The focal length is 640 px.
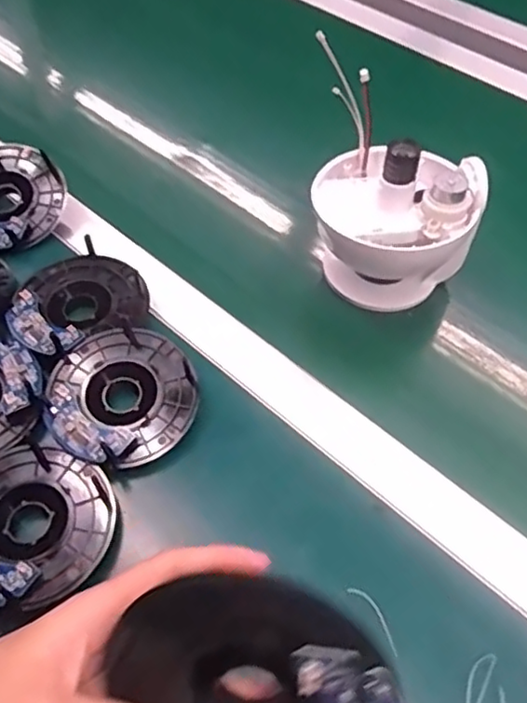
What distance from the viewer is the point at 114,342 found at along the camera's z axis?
0.46 metres

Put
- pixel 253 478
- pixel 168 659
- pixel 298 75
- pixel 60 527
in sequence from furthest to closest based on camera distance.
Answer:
1. pixel 298 75
2. pixel 253 478
3. pixel 60 527
4. pixel 168 659

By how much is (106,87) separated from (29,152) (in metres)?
1.03

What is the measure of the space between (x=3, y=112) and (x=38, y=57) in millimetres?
456

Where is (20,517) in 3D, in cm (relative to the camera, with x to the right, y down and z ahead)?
(-15.2, 10.5, 38.9)

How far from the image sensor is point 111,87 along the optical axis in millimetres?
1494

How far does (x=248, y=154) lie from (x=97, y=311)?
1.26 metres

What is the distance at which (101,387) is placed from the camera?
0.44m

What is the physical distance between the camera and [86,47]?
4.596ft

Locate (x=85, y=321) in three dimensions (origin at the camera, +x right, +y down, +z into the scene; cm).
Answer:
(-13.5, -2.0, 47.8)

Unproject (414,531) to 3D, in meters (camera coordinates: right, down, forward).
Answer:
(0.092, 0.113, 0.393)

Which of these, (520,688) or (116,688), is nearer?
(116,688)

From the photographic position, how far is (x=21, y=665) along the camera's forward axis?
21.3cm

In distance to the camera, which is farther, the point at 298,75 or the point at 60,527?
the point at 298,75

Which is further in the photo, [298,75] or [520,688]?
[298,75]

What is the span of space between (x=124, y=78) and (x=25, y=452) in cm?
127.6

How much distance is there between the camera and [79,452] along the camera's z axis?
0.41 meters

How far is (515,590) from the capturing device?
0.38 meters

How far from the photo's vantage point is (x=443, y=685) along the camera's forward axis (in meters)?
0.35

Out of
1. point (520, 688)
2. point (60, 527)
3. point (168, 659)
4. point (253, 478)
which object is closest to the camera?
point (168, 659)

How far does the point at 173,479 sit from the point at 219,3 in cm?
111.1

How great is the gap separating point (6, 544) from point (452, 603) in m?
0.27

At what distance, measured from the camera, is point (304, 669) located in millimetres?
199
